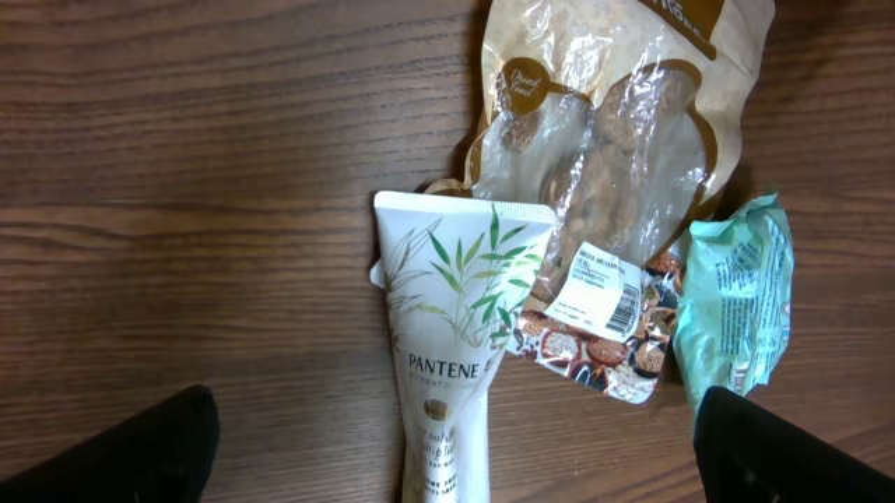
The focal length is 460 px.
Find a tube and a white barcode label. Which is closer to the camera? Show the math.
Tube: pixel (462, 245), depth ≈ 19.8 cm
White barcode label: pixel (595, 305), depth ≈ 21.9 cm
Depths: 19.8 < 21.9
Answer: tube
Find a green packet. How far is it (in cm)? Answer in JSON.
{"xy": [732, 337], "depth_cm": 24.1}
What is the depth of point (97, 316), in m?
0.195
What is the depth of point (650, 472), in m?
0.284
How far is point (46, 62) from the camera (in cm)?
17.6
